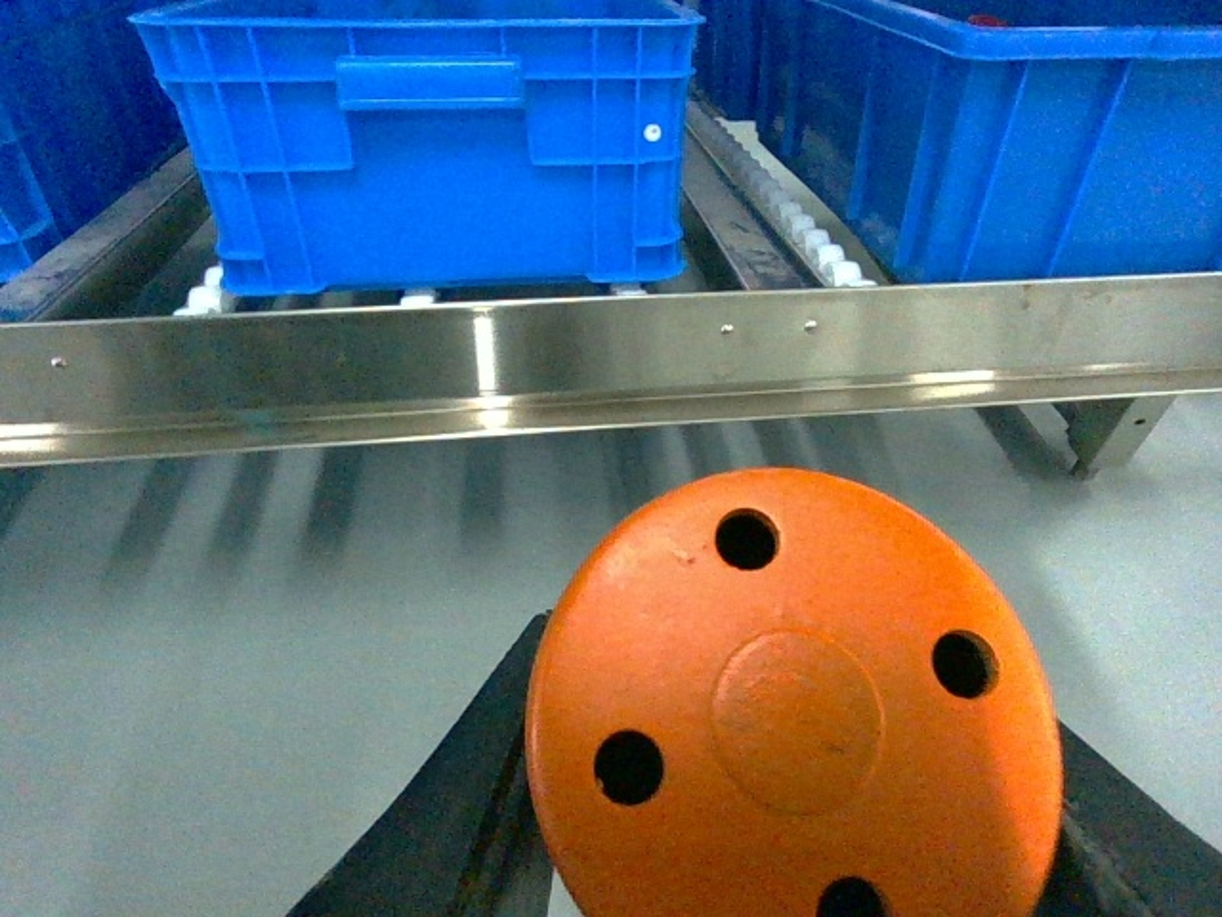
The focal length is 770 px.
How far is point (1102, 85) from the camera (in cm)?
45.6
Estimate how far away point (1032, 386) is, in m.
0.509
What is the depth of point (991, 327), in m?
0.486
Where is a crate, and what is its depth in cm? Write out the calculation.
Position in the image: (384, 142)
Edge pixels: (191, 147), (682, 147)
Size in the image = 682 - 191 = 491 px
Real size ≈ 29.8 cm
Distance from the camera = focal length * real size / size in the image = 770 * 29.8 / 491 = 46.7 cm
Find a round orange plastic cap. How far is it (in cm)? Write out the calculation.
Position in the image: (791, 715)
Edge pixels: (531, 693), (1049, 693)
Size in the image = 1049 - 531 = 518 px
Real size ≈ 4.5 cm
Distance from the camera = focal length * real size / size in the image = 770 * 4.5 / 518 = 6.7 cm
